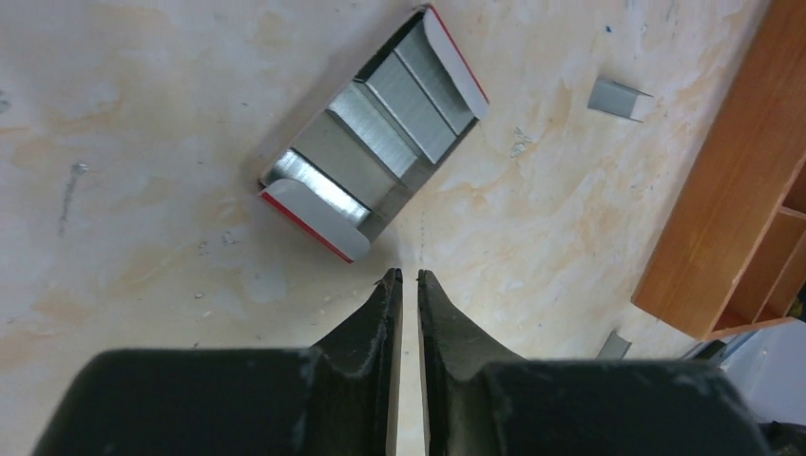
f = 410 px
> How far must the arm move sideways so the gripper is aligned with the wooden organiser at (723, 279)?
Estimate: 186 mm to the right.
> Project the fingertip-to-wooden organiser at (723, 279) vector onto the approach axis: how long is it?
Around 50 mm to go.
